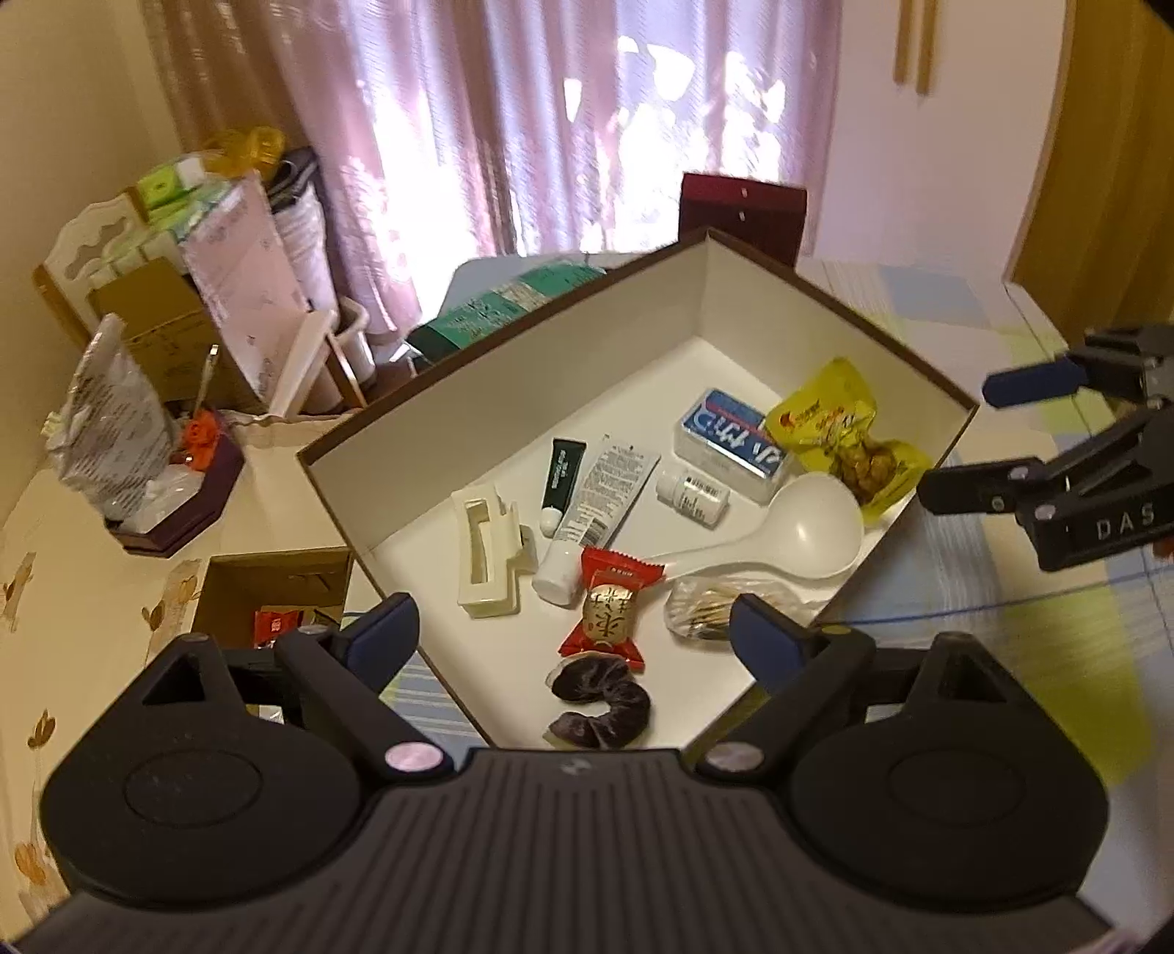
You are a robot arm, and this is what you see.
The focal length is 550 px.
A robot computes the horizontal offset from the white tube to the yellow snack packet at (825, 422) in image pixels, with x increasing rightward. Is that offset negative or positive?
Positive
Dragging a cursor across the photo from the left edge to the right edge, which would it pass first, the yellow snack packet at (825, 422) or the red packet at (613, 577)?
The red packet
